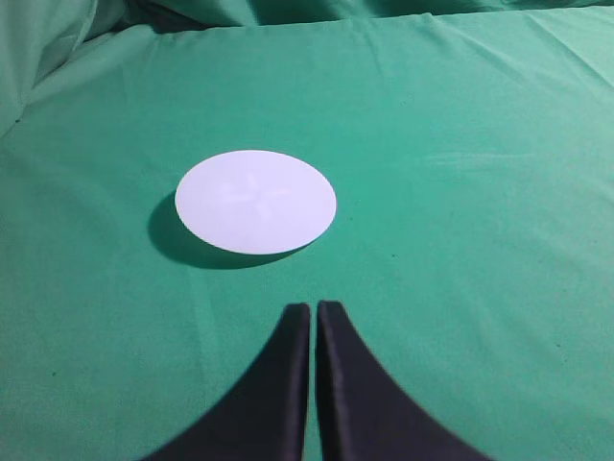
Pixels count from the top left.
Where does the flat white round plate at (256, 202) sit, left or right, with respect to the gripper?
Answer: left
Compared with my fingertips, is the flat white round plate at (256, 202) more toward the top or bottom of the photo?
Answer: top
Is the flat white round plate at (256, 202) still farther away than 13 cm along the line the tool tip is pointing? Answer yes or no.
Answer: yes
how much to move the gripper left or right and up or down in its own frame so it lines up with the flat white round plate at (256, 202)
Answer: 4.0 cm left, then 4.1 cm down
